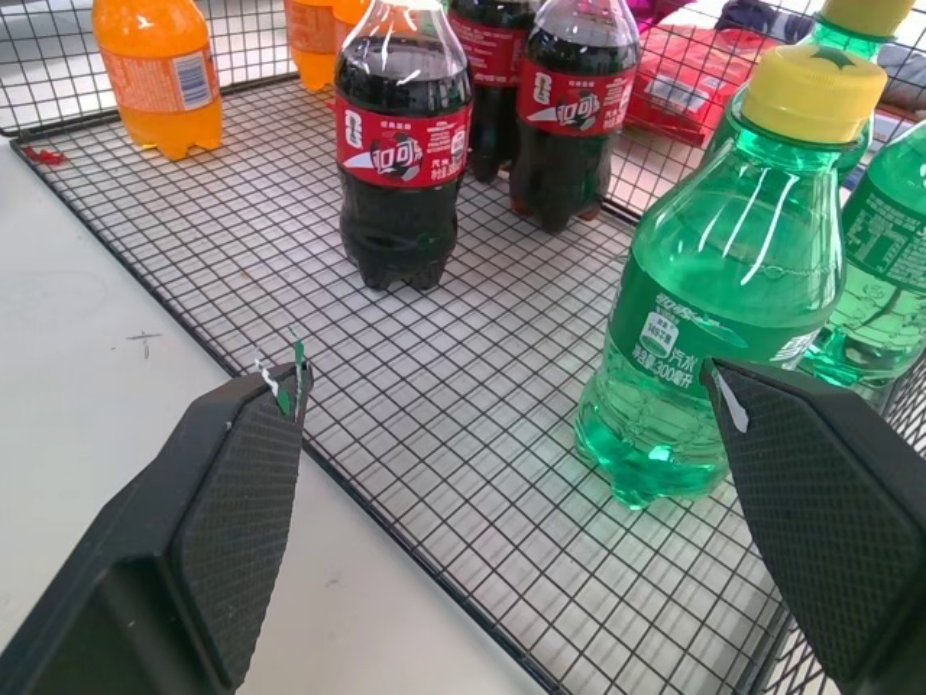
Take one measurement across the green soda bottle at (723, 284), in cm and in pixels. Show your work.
Real size ≈ 15.7 cm
Edges: (603, 467), (870, 62)
Apparent size = √((870 − 603)² + (467 − 62)²) = 485 px
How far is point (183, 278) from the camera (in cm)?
30.0
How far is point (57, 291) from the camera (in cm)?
28.3
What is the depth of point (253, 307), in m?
0.29
